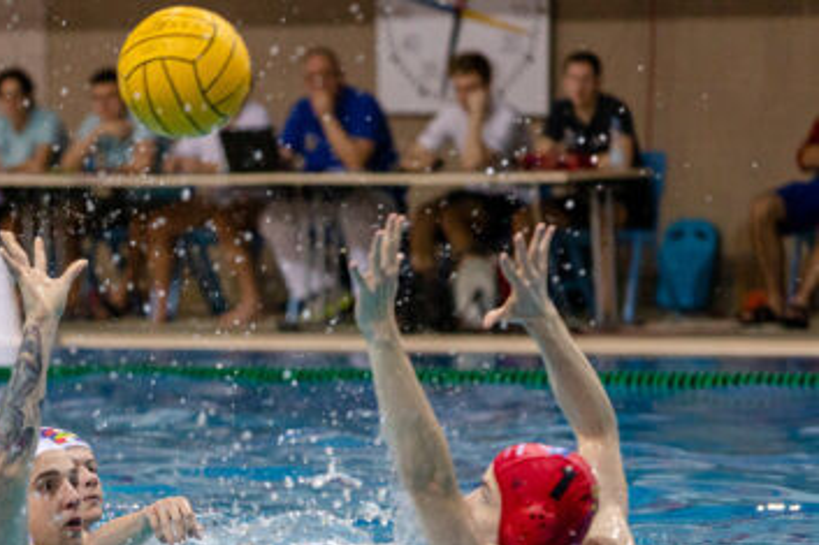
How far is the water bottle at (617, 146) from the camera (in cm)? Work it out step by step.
Edge pixels: (616, 117), (615, 168)
True size ≈ 27.0 cm
Size in the image = √((616 - 615)² + (168 - 117)²) = 51 px
Focal length ≈ 3240 px
Depth = focal length · true size / size in the image = 3240 · 27.0 / 51 = 1715.3 cm
